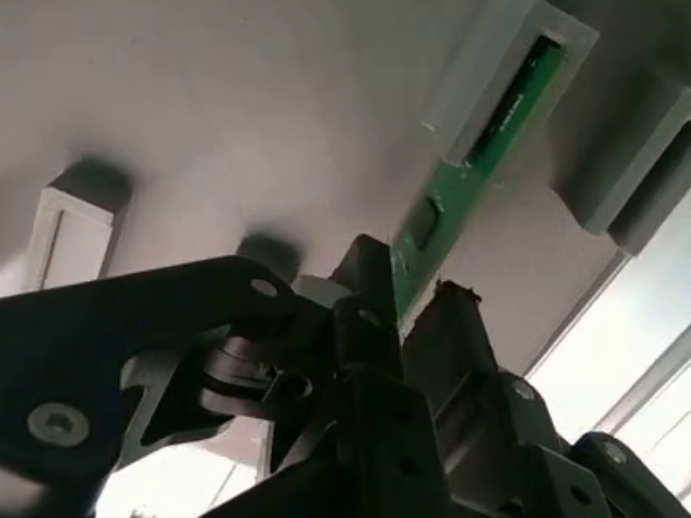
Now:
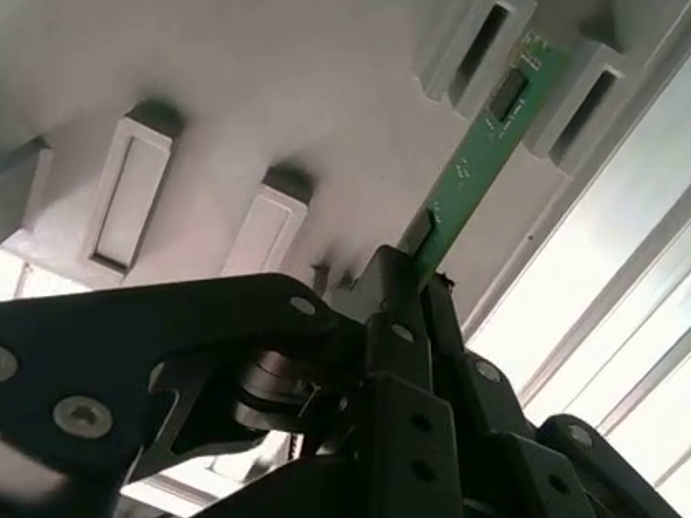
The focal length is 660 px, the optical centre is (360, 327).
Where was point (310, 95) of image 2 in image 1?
[292, 150]
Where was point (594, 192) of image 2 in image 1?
[647, 258]
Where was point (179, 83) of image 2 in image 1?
[122, 138]
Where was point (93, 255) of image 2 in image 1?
hidden
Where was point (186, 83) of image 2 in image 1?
[131, 138]
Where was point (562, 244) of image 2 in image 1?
[606, 318]
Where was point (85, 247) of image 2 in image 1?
hidden
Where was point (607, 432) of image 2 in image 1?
out of view
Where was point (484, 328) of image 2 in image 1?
hidden
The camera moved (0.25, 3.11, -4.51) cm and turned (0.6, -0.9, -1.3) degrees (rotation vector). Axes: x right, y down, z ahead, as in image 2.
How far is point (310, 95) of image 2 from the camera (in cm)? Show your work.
In image 1: (292, 150)
Lens distortion: small
With the camera's turn undone = (292, 150) rotated by (-0.6, 0.9, 1.3) degrees = (307, 156)
Disparity in y = 156 − 95 = 61 px
Pixels from centre = 156 − 327 = -171 px
Depth = (focal length × move down − pixels from centre × move ahead) ÷ disparity = (660 × 3.11 − (-171) × (-4.51)) ÷ 61 = (2052.6 − 771.21) ÷ 61 = 1281.39 ÷ 61 = 21.0 cm
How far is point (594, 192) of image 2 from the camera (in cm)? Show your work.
In image 1: (647, 258)
Lens distortion: small
With the camera's turn undone = (647, 258) rotated by (-0.6, 0.9, 1.3) degrees = (661, 271)
Disparity in y = 271 − 192 = 79 px
Pixels from centre = 271 − 327 = -56 px
Depth = (focal length × move down − pixels from centre × move ahead) ÷ disparity = (660 × 3.11 − (-56) × (-4.51)) ÷ 79 = (2052.6 − 252.56) ÷ 79 = 1800.04 ÷ 79 = 22.8 cm
